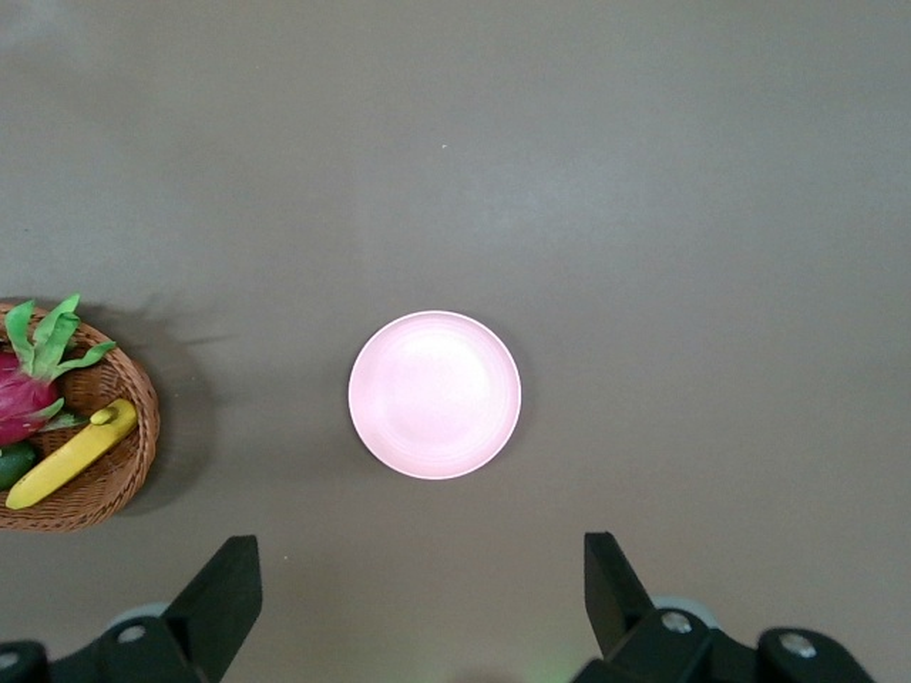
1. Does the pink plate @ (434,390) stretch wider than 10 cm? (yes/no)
Yes
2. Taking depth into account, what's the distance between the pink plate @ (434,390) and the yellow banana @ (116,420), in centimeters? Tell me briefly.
Roughly 34.1 cm.
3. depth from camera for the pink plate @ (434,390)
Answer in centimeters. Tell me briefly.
Around 64.6 cm.
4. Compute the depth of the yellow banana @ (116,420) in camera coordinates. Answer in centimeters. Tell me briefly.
Estimated at 57.4 cm.
